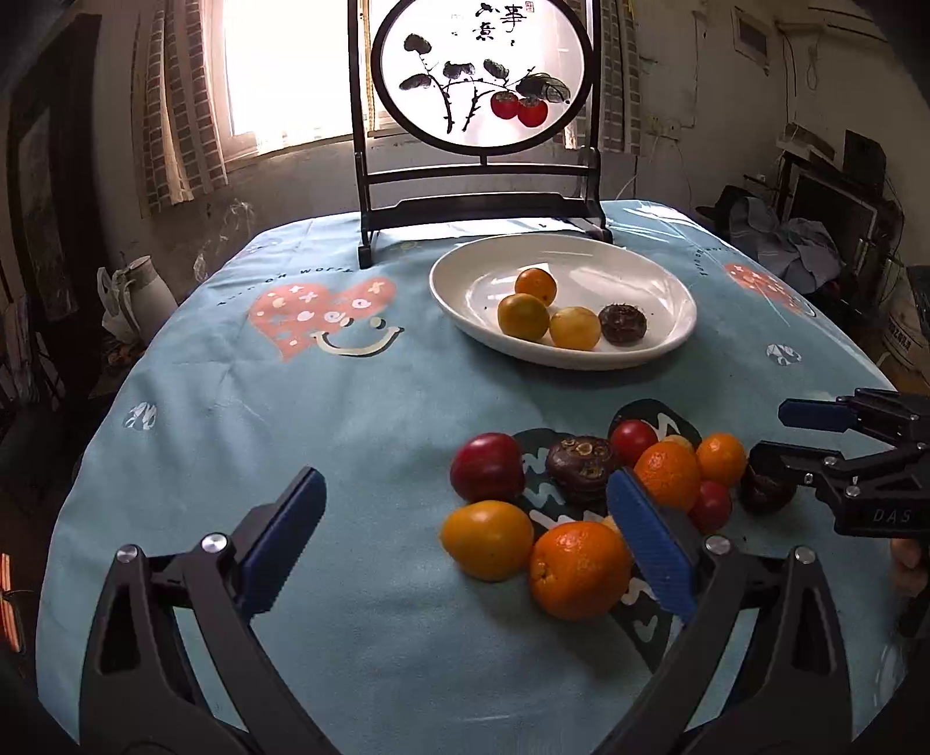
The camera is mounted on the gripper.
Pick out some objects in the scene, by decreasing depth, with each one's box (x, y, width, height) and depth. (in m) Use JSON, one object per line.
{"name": "red tomato", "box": [517, 97, 31, 31], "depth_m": 0.393}
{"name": "red tomato", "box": [491, 91, 29, 29], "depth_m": 0.390}
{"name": "white oval plate", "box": [430, 233, 267, 138], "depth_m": 0.360}
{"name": "orange fruit", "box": [514, 268, 43, 39], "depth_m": 0.305}
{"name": "orange fruit", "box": [496, 293, 53, 48], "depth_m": 0.261}
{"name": "yellow tomato", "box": [549, 307, 52, 44], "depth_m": 0.247}
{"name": "red tomato", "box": [610, 420, 48, 47], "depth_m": 0.185}
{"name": "red tomato", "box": [450, 433, 75, 70], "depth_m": 0.168}
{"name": "orange fruit", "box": [696, 433, 51, 55], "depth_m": 0.162}
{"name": "red tomato", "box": [689, 480, 43, 54], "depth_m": 0.145}
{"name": "orange fruit", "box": [634, 441, 68, 71], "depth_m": 0.144}
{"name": "orange fruit", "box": [439, 501, 95, 81], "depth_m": 0.137}
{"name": "orange fruit", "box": [529, 522, 104, 98], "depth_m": 0.117}

